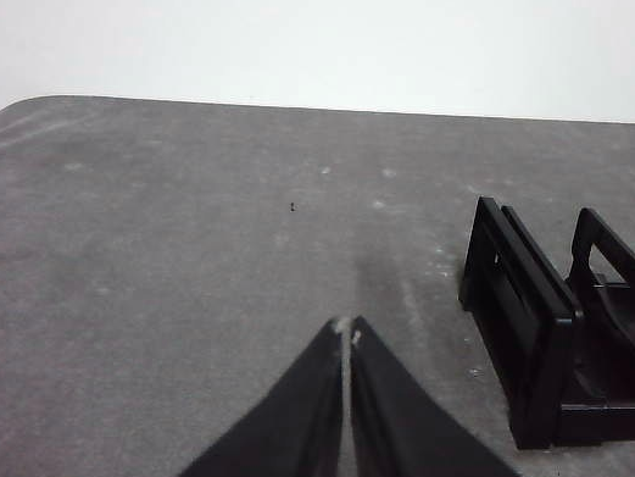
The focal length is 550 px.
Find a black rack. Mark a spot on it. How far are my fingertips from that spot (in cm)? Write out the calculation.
Where the fingertips would meet: pixel (351, 336), depth ≈ 12.3 cm
Black rack: pixel (601, 360), depth ≈ 32.5 cm
Forward = object depth - fingertip depth = 32.5 - 12.3 = 20.2 cm
Right of the fingertips ≈ 14.8 cm
Down from the fingertips ≈ 6.2 cm
Distance = sqrt(forward^2 + right^2 + down^2) = sqrt(20.2^2 + 14.8^2 + 6.2^2) = 25.8 cm
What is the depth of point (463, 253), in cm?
43.0
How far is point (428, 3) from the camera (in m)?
0.663
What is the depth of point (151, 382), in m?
0.295
